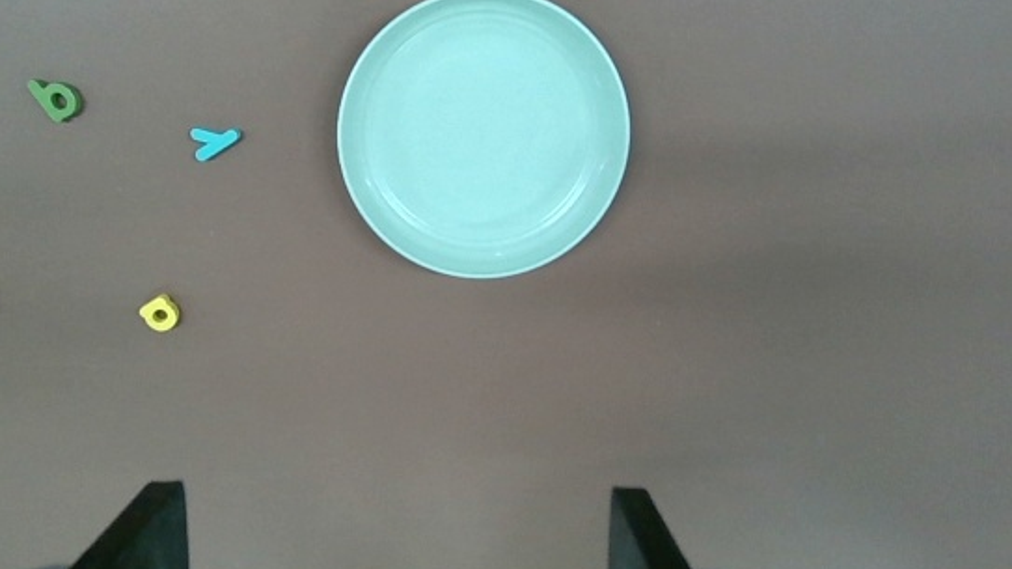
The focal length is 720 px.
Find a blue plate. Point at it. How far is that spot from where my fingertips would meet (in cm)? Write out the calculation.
Where the fingertips would meet: at (404, 502), depth ~ 16.4 cm
Blue plate: at (487, 114), depth ~ 50.6 cm
Ahead = object depth - fingertip depth = 50.6 - 16.4 = 34.2 cm
Right of the fingertips ~ 3.6 cm
Down from the fingertips ~ -14.7 cm
Total distance = sqrt(ahead**2 + right**2 + down**2) = sqrt(34.2**2 + 3.6**2 + (-14.7)**2) = 37.4 cm
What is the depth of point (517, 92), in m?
0.500
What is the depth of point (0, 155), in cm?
51.8
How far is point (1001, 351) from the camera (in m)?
0.565
